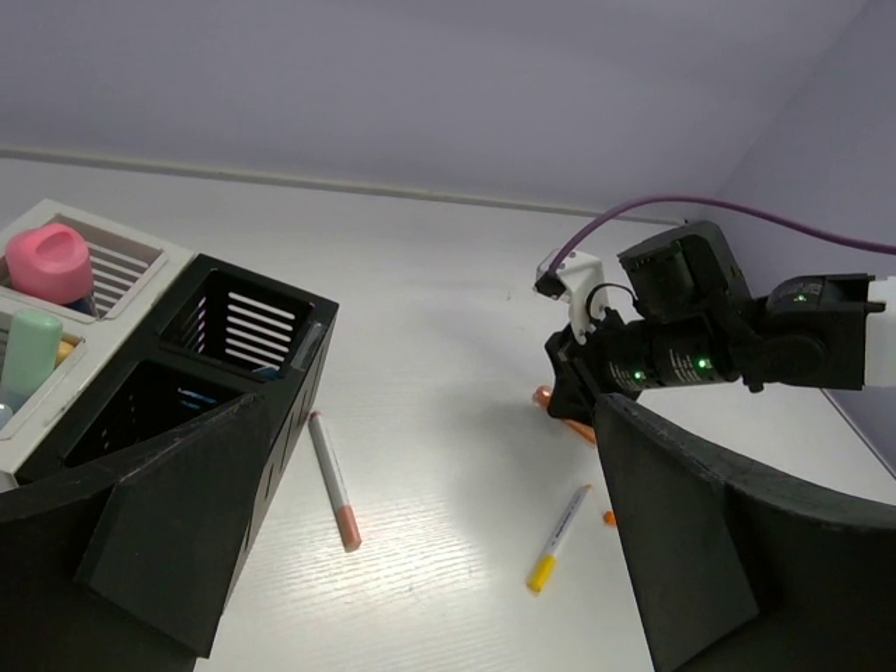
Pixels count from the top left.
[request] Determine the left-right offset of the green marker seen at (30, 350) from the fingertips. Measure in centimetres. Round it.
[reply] 22 cm left
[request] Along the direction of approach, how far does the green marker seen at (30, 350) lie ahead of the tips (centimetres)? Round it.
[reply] 10 cm
